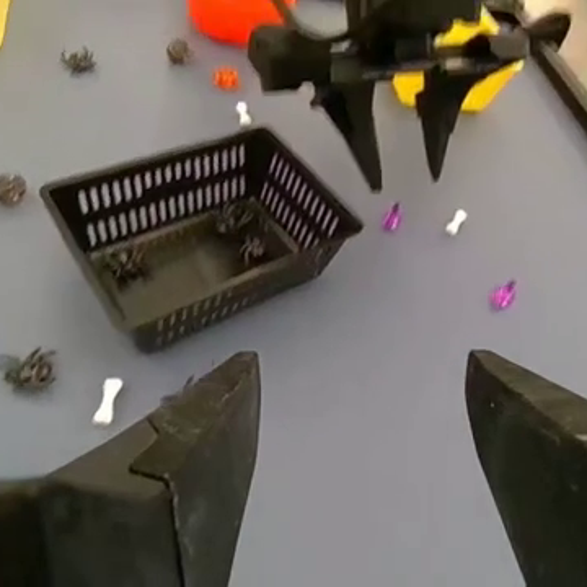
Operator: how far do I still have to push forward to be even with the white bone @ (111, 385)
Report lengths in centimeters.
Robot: about 15.2 centimeters
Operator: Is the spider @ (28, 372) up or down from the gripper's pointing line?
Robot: down
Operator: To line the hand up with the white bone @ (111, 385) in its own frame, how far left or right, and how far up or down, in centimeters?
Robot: left: 11.7 centimeters, down: 9.0 centimeters
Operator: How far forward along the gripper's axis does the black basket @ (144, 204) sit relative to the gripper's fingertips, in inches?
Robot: about 9.4 inches
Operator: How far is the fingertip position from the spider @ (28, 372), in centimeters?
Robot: about 23.5 centimeters
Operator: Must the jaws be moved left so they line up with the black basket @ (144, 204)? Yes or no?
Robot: yes
